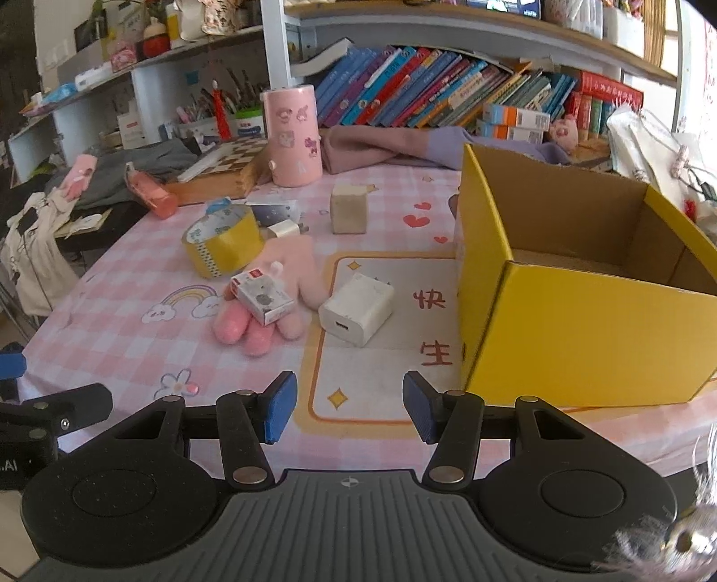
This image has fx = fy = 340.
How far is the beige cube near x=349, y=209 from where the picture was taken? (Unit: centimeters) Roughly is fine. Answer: 37 centimeters.
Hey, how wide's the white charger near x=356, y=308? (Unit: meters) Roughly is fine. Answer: It's about 0.06 meters across.
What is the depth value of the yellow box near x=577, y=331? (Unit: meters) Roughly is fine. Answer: Looks like 0.16 meters.
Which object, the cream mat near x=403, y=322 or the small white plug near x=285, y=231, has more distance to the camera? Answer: The small white plug is further away.
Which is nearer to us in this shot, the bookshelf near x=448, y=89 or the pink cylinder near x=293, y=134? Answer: The pink cylinder, by the look of it.
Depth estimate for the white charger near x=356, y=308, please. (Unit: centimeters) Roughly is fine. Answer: 26 centimeters.
